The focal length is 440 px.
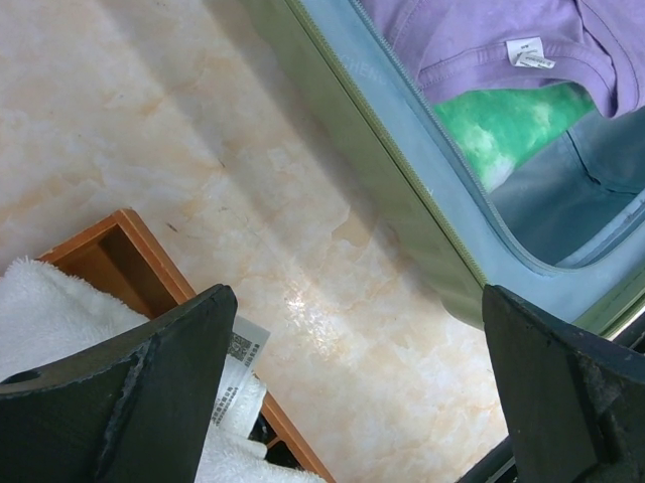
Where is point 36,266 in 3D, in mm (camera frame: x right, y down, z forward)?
(-148, 13, 237)

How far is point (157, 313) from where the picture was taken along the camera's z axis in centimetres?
29.9

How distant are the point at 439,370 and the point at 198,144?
0.867ft

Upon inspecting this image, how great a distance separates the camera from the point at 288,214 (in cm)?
32.8

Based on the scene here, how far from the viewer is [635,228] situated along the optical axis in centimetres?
28.1

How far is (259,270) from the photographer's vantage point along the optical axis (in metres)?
0.325

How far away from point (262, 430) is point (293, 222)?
14.4 cm

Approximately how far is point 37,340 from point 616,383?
0.777 ft

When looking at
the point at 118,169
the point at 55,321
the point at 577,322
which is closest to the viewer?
the point at 55,321

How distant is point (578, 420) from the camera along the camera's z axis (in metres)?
0.081

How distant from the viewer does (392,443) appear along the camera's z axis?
35.9 centimetres

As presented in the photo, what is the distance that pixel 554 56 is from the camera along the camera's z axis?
0.974 feet

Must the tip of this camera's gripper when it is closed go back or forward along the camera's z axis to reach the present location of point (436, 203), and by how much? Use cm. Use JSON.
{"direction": "forward", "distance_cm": 9.3}

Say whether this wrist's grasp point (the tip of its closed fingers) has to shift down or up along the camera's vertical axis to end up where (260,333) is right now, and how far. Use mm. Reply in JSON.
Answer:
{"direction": "down", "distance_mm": 37}

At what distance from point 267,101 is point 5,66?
0.159 metres

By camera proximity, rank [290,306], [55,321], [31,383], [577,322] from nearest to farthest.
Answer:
[31,383] < [55,321] < [577,322] < [290,306]

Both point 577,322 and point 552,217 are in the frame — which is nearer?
point 577,322

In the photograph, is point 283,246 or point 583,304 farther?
point 283,246

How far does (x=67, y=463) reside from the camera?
0.068m

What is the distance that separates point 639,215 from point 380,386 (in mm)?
232

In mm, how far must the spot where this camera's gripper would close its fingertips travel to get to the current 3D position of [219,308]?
45

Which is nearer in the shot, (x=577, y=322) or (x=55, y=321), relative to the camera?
(x=55, y=321)

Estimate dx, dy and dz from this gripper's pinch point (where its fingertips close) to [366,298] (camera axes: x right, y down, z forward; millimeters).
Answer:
(23, 26, 197)

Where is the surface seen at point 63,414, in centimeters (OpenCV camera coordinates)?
(-3.8, 2.5, 6.7)

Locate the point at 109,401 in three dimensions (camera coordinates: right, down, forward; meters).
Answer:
(-0.037, 0.028, 0.078)

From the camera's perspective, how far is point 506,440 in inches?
15.34

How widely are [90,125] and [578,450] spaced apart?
1.032 feet
